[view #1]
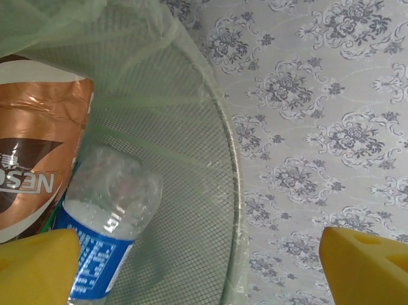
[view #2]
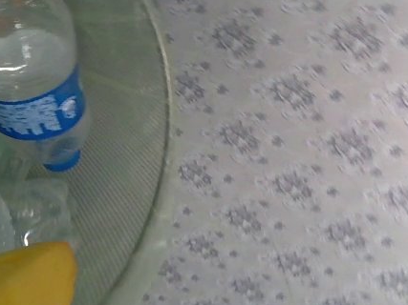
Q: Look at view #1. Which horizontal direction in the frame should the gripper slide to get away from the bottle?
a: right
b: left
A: a
